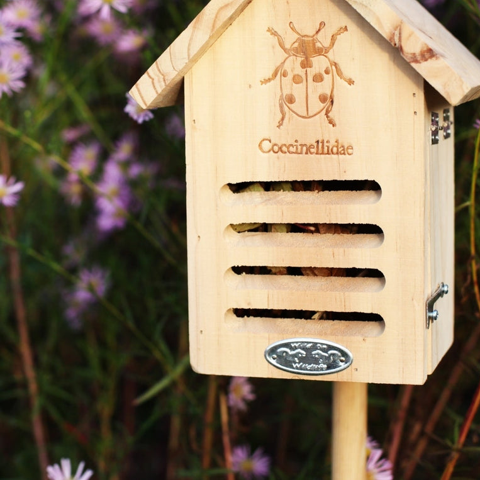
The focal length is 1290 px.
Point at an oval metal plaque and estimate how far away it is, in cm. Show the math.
Position in the image: (308, 357)
Endpoints: (265, 353), (353, 359)
Size in pixels = √((353 − 265)² + (359 − 353)²) = 88 px
Physical size ≈ 3.8 cm
Depth = focal length × physical size ÷ size in pixels = 1290 × 3.8 ÷ 88 = 55.7 cm
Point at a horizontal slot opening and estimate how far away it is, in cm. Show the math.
Position in the image: (305, 323)
Endpoints: (225, 319), (384, 326)
Size in pixels = √((384 − 225)² + (326 − 319)²) = 159 px
Physical size ≈ 6.9 cm
Depth = focal length × physical size ÷ size in pixels = 1290 × 6.9 ÷ 159 = 56.0 cm
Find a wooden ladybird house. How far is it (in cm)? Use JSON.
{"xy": [316, 164], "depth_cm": 54.8}
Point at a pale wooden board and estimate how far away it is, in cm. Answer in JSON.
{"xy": [240, 158], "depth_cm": 55.9}
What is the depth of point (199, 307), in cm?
57.2
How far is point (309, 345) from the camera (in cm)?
55.2
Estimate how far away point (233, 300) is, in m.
0.566
